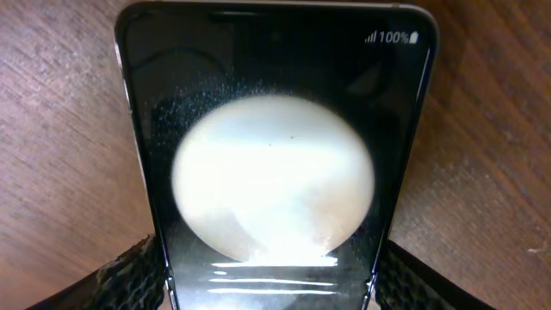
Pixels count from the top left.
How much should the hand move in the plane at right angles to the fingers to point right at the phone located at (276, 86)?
right 0.1 cm, up 5.8 cm
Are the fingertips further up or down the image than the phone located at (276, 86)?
down
